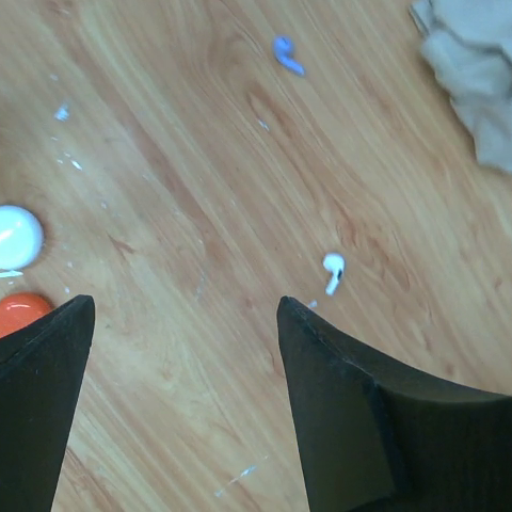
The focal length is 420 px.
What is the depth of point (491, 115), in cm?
29.0
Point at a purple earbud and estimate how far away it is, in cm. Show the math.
Location: (283, 47)
Edges: (279, 36), (293, 71)
Size in pixels = sqrt((293 - 279)**2 + (71 - 36)**2) = 38 px
True size ~ 2.8 cm
Distance = focal length * true size / size in pixels = 420 * 2.8 / 38 = 30.9 cm
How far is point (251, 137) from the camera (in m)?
0.332
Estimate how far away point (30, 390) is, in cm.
9.5
